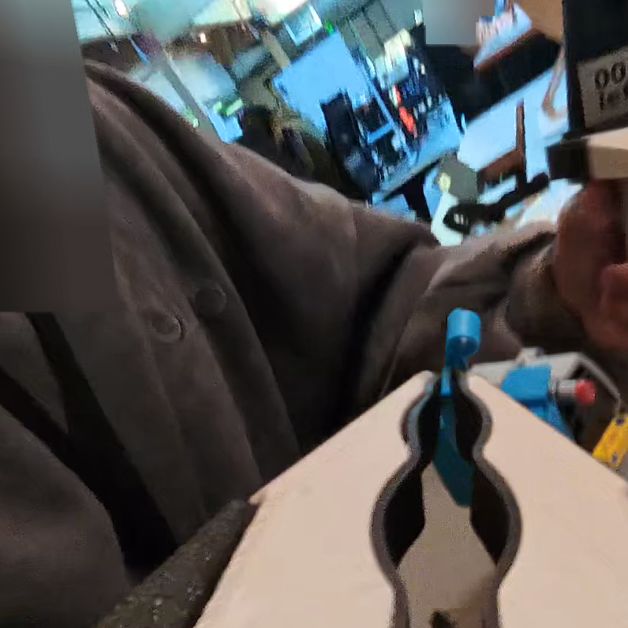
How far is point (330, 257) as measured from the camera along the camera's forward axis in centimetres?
48.4

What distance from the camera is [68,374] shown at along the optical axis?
0.385 metres

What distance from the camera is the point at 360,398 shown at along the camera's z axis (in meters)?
0.498

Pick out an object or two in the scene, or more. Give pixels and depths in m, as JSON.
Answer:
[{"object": "small blue assembly", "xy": [540, 390], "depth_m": 0.206}]

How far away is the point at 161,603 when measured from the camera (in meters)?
0.079

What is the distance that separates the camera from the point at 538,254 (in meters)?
0.387

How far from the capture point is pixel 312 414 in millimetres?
508
